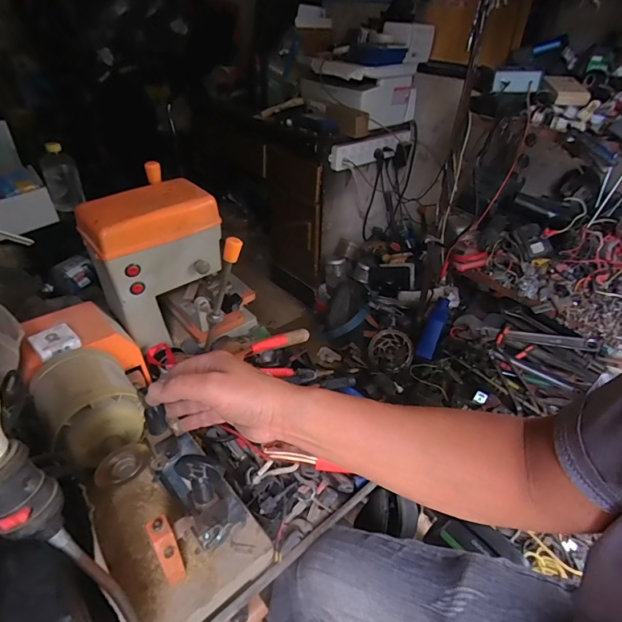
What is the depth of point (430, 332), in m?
1.36
